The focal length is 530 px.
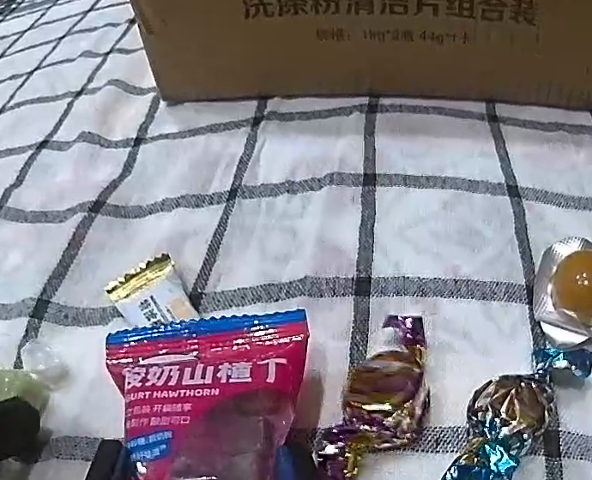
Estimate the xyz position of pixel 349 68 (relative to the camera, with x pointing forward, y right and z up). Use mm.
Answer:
(247, 28, 83)

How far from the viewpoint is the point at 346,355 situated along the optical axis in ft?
0.533

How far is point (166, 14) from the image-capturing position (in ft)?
0.742

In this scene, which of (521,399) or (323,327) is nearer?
(521,399)

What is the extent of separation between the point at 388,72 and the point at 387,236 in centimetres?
9.5

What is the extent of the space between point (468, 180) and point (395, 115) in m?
0.054

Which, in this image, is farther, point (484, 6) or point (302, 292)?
point (484, 6)

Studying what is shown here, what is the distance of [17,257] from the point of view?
0.203m

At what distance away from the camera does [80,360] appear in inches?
6.52

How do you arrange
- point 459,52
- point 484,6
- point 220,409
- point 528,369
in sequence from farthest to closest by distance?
point 459,52 > point 484,6 > point 528,369 > point 220,409

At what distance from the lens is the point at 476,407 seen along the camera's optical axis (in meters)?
0.137

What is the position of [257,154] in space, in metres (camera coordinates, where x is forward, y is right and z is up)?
(0.234, -0.016, 0.038)

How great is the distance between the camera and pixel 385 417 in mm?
134

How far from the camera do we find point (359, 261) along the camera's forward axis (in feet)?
0.615

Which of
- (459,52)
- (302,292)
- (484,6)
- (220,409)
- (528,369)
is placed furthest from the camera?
(459,52)

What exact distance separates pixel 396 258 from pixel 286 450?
95mm

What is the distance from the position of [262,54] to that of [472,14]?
0.330 feet

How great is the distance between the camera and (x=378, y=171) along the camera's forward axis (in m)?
0.221

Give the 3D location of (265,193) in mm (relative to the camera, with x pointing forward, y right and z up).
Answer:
(216, -12, 19)

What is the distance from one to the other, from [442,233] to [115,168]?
0.487ft

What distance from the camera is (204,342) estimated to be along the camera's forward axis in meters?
0.133

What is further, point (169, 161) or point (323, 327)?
point (169, 161)

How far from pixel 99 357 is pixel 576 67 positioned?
0.252 metres
